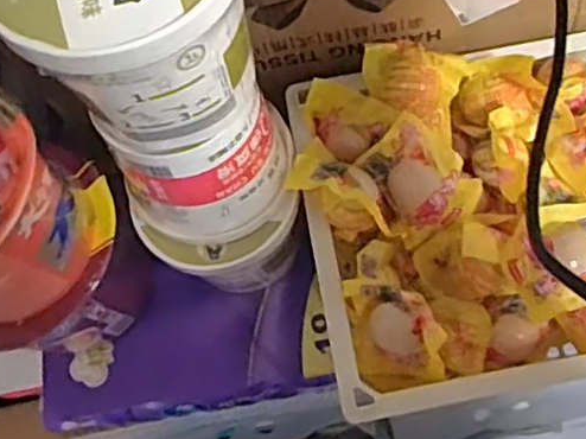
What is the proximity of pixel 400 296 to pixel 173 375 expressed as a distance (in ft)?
0.694

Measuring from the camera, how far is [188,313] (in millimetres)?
597

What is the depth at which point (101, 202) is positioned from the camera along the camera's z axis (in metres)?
0.521

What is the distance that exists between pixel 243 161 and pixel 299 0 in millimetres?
123

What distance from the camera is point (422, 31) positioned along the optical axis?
51.9cm

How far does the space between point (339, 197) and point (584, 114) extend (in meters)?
0.200

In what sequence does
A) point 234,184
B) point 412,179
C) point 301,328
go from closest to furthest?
point 234,184 < point 412,179 < point 301,328

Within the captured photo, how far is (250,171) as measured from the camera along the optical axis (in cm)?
44.8

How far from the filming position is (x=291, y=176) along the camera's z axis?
48.6 centimetres

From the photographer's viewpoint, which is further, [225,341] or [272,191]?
[225,341]

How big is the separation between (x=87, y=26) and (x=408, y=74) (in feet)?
0.832

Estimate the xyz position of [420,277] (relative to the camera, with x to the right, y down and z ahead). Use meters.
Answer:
(0.094, 0.041, 0.542)

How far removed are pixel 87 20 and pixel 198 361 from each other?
0.349 meters

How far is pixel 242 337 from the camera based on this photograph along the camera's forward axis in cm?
58.8

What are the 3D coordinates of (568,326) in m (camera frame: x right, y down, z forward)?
(0.192, 0.074, 0.512)

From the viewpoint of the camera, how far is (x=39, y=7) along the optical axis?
1.005ft

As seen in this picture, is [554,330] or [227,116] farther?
[554,330]

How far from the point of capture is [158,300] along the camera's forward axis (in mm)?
602

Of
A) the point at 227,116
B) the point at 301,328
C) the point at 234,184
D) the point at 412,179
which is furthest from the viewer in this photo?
the point at 301,328

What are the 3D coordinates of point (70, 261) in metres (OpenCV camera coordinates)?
(-0.141, 0.026, 0.486)

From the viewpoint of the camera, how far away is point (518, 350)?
1.745 feet

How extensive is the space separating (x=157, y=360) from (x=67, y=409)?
0.077m

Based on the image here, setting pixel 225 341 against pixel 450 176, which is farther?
pixel 225 341
